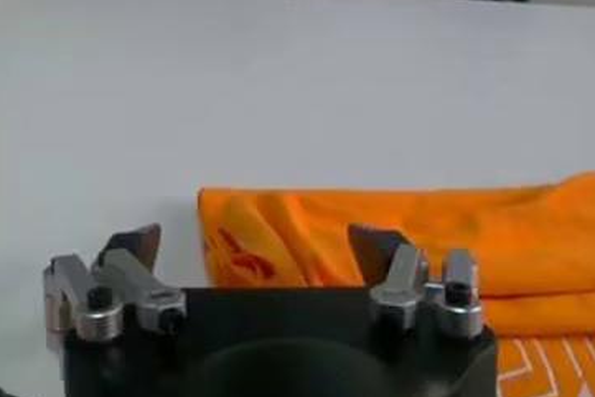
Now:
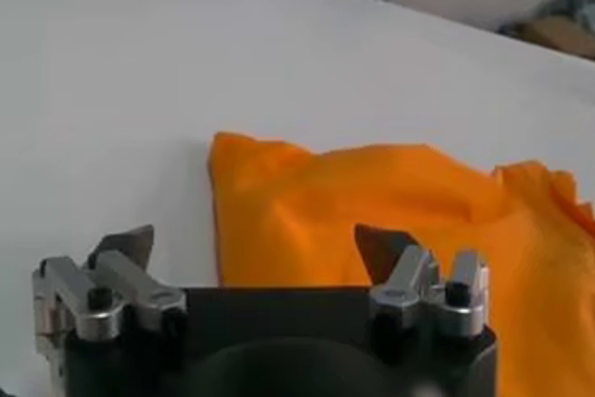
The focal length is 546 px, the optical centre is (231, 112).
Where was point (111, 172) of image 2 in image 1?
[212, 175]
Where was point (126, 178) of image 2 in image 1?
[225, 180]
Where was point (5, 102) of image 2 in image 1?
[129, 133]
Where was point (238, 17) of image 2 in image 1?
[332, 40]
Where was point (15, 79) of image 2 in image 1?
[136, 116]
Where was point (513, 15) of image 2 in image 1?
out of view
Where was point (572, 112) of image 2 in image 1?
out of view
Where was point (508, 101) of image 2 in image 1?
out of view
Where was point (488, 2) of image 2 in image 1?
out of view
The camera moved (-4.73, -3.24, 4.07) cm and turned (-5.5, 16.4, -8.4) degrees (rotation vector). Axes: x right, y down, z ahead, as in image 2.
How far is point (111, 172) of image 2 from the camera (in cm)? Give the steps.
In image 1: (212, 175)
Lens distortion: small
With the camera's turn undone = (212, 175) rotated by (5.5, -16.4, 8.4) degrees = (45, 109)
Disparity in x = 45 - 111 = -66 px
Pixels from centre = 45 - 231 = -186 px
Depth = (focal length · move right - pixels from centre · move ahead) / disparity = (546 · (-4.73) - (-186) · 4.07) / (-66) = (-2582.58 - (-757.02)) / (-66) = -1825.56 / (-66) = 27.7 cm
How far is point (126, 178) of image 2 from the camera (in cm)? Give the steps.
In image 1: (225, 180)
Lens distortion: small
With the camera's turn undone = (225, 180) rotated by (5.5, -16.4, 8.4) degrees = (58, 116)
Disparity in x = 58 - 126 = -68 px
Pixels from centre = 58 - 231 = -173 px
Depth = (focal length · move right - pixels from centre · move ahead) / disparity = (546 · (-4.73) - (-173) · 4.07) / (-68) = (-2582.58 - (-704.11)) / (-68) = -1878.47 / (-68) = 27.6 cm
